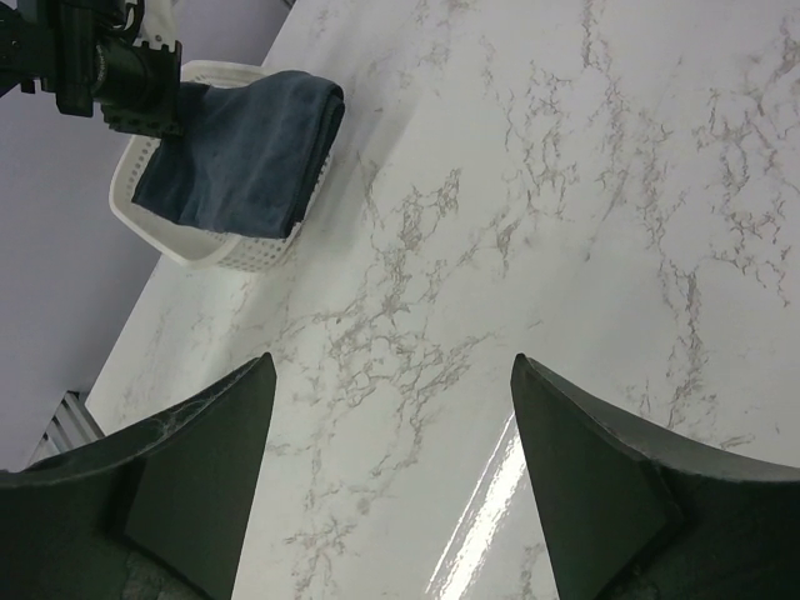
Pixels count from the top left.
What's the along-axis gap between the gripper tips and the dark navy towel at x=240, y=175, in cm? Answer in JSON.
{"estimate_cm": 34.8}

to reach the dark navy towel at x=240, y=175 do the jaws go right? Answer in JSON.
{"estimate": false}

